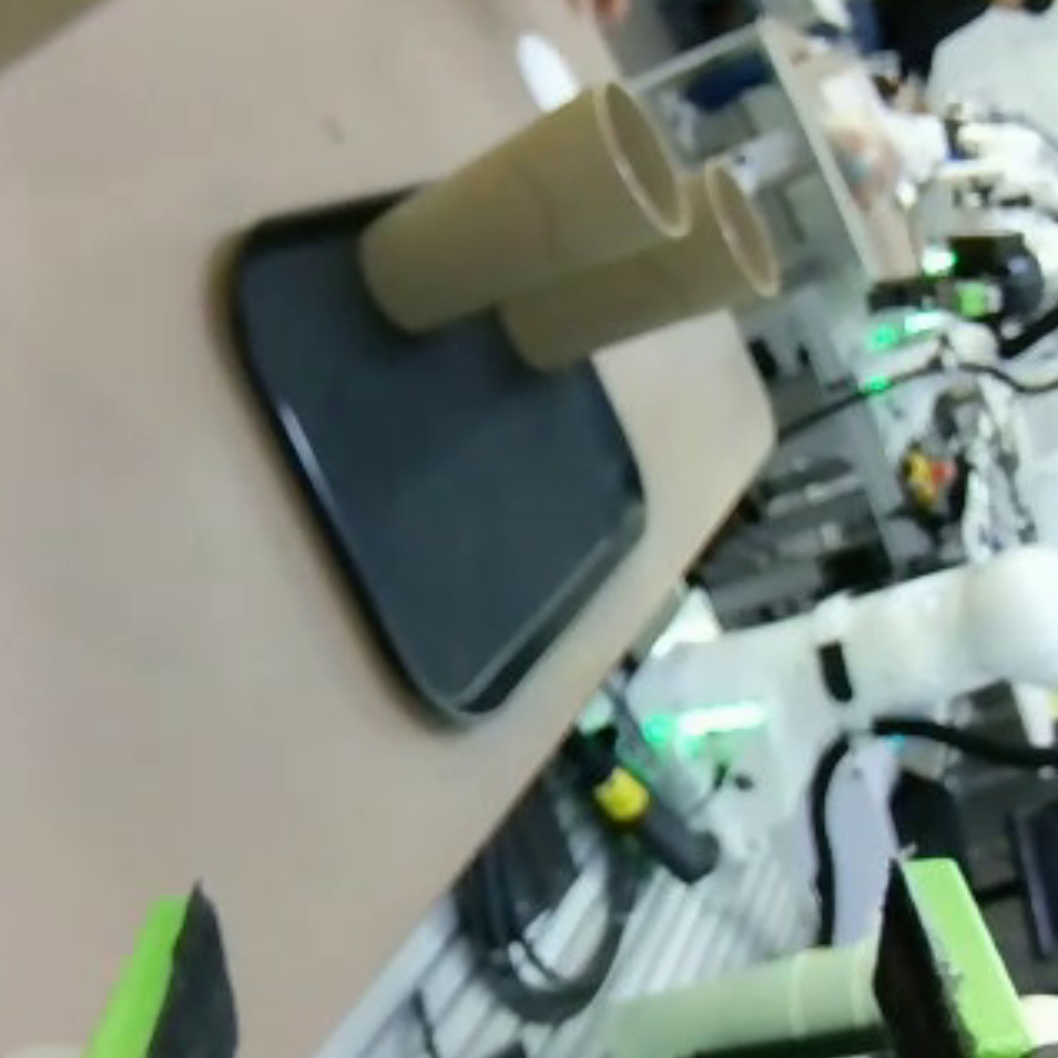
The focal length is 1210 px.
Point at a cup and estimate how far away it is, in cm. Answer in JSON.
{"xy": [573, 191], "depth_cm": 55.4}
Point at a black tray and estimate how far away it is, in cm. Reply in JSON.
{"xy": [470, 477], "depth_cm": 66.0}
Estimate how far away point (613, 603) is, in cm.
75.1
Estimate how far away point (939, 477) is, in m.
2.487
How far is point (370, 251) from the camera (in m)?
0.630
